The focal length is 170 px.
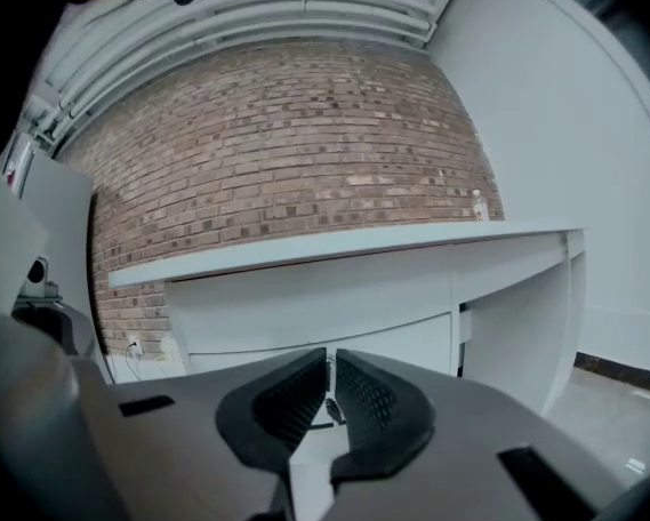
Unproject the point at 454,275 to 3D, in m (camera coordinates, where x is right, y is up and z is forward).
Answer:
(0.150, -0.017, 0.170)

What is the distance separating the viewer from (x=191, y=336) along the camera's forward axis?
148 mm

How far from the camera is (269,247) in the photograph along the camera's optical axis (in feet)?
0.314

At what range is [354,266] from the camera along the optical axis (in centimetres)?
16.1

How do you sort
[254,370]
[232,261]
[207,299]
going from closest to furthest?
[254,370]
[232,261]
[207,299]

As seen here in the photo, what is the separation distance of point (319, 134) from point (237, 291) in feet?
2.873

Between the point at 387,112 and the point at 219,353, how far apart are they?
4.008ft

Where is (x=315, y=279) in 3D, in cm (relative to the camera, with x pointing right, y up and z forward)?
(-0.9, -1.7, 15.9)

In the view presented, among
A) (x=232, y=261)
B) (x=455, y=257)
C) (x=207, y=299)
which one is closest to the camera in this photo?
(x=232, y=261)

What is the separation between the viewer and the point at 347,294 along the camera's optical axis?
0.526 ft

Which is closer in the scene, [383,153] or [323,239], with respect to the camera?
[323,239]

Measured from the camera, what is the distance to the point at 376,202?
29.24 inches

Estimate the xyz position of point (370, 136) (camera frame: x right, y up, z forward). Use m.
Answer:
(0.227, 0.638, 0.758)

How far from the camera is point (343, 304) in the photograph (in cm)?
16.0

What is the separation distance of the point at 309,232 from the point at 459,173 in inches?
37.41

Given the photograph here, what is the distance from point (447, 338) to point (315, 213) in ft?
2.155

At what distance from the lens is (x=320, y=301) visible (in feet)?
0.519

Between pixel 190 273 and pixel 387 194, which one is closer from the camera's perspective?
pixel 190 273

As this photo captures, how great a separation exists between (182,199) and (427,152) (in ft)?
4.256

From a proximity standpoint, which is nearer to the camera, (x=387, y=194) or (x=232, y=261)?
(x=232, y=261)

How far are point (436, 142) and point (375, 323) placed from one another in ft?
3.812

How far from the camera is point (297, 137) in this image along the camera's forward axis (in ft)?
2.401

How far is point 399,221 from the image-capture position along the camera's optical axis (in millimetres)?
746
